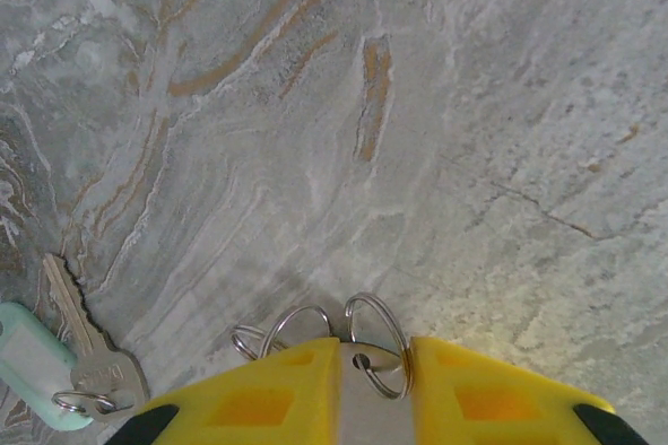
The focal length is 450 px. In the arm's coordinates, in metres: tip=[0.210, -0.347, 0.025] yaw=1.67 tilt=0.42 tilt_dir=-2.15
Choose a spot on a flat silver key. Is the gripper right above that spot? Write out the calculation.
Flat silver key: at (373, 416)
Going straight down, the gripper lands at: (383, 346)
Error right in the picture ≈ -0.003 m
Error up in the picture ≈ -0.019 m
Picture right, in the arm's axes = (cos(yaw), sin(yaw)) = (cos(1.67), sin(1.67)) = (-0.099, 0.995)
Picture up, in the arm's axes = (-sin(yaw), cos(yaw)) = (-0.995, -0.099)
Move = error right × picture right + error up × picture up = -0.003 × (-0.099, 0.995) + (-0.019) × (-0.995, -0.099) = (0.019, -0.001) m
Target = tip + move = (0.210, -0.347) + (0.019, -0.001) = (0.229, -0.348) m
Length of the move = √(0.019² + (-0.001)²) = 0.019 m
Lined up (within 0.02 m)? 0.019 < 0.02, so yes
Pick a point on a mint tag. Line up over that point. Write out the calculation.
Mint tag: at (28, 359)
Going straight down, the gripper lands at: (383, 346)
Error right in the picture ≈ -0.116 m
Error up in the picture ≈ -0.024 m
Picture right, in the arm's axes = (cos(yaw), sin(yaw)) = (cos(1.67), sin(1.67)) = (-0.099, 0.995)
Picture up, in the arm's axes = (-sin(yaw), cos(yaw)) = (-0.995, -0.099)
Move = error right × picture right + error up × picture up = -0.116 × (-0.099, 0.995) + (-0.024) × (-0.995, -0.099) = (0.035, -0.113) m
Target = tip + move = (0.210, -0.347) + (0.035, -0.113) = (0.245, -0.460) m
Length of the move = √(0.035² + (-0.113)²) = 0.118 m
Lined up before moving (within 0.02 m)? 0.118 ≥ 0.02, so no
